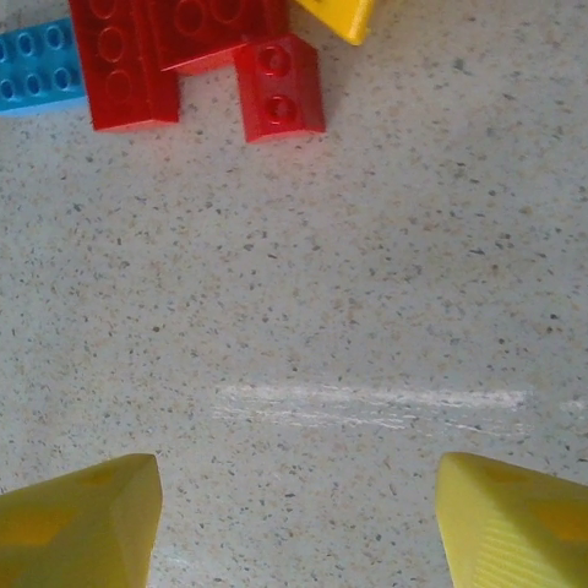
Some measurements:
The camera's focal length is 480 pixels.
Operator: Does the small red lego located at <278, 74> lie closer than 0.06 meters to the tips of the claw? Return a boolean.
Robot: false
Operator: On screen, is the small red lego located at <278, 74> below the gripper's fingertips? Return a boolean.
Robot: false
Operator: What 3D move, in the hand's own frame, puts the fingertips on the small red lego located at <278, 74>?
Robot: 0.006 meters to the left, 0.069 meters up, 0.114 meters forward
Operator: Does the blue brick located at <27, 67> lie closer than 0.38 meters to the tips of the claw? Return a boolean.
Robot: true
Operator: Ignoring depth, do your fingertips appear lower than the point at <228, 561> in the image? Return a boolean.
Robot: false
